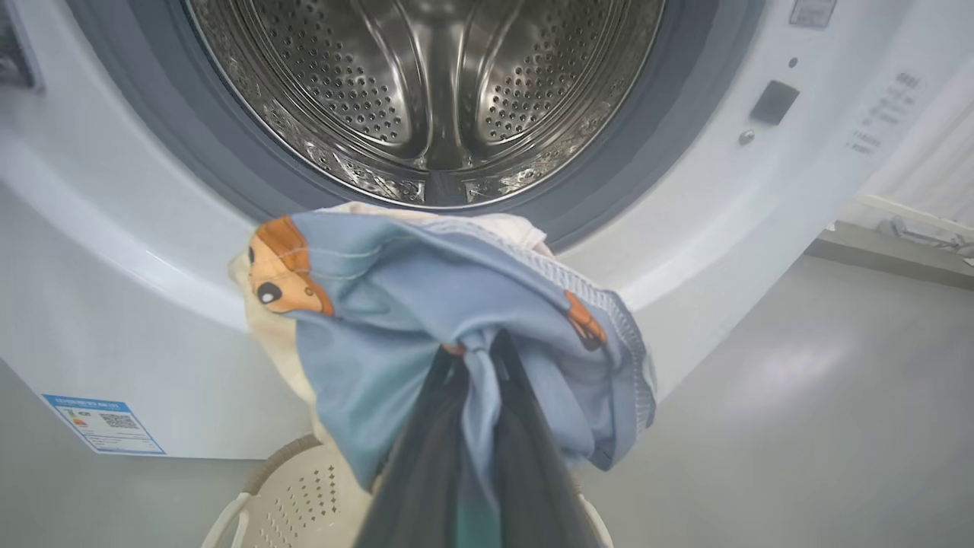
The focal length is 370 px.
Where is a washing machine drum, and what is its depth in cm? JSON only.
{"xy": [447, 105], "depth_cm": 52.0}
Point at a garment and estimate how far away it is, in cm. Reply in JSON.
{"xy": [461, 271], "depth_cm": 9.9}
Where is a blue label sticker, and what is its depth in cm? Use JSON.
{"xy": [103, 419], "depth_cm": 31.8}
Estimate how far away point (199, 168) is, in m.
0.205
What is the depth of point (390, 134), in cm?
53.9
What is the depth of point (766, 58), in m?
0.206
